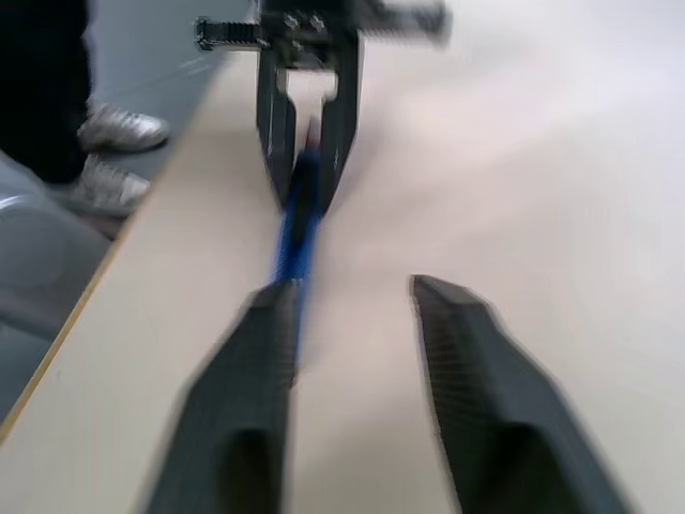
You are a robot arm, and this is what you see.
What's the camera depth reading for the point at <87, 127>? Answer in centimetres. It's about 91.0 cm away.
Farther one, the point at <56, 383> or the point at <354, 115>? That would be the point at <354, 115>.
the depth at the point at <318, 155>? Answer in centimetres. Roughly 17.6 cm.
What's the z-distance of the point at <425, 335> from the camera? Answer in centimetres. About 8.8 cm from the camera.
